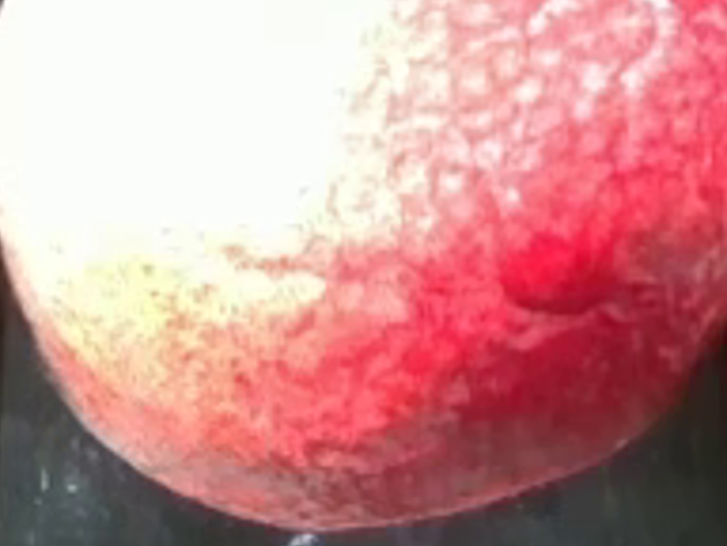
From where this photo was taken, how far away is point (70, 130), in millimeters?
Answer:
about 89 mm
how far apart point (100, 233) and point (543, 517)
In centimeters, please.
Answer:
about 8.2 cm
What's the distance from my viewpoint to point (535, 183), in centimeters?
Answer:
about 8.3 cm
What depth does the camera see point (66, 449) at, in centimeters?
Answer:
about 14.8 cm
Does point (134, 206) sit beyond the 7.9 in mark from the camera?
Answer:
no
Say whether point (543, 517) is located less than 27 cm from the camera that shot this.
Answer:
yes
